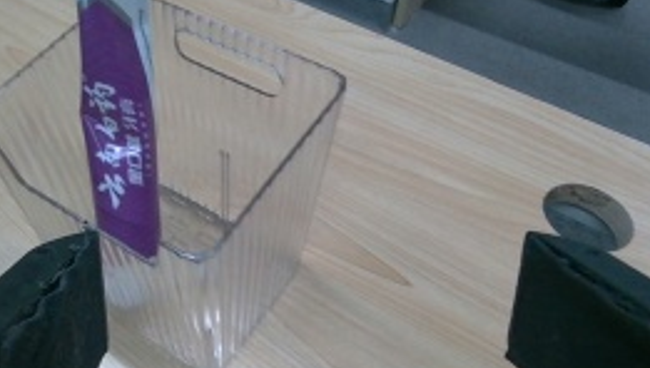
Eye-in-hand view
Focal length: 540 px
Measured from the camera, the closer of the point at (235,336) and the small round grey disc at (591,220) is the point at (235,336).
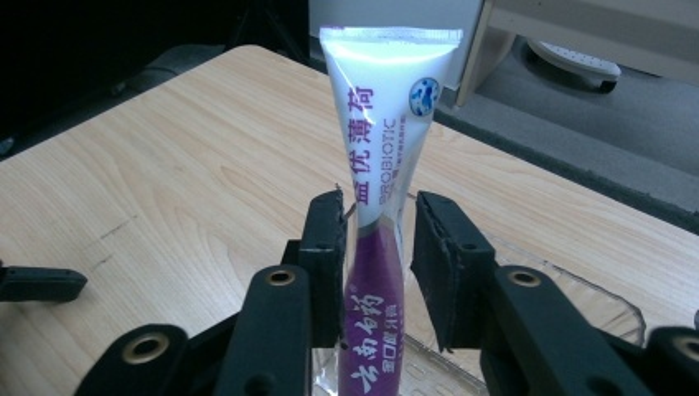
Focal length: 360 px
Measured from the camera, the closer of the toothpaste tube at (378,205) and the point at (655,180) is the toothpaste tube at (378,205).
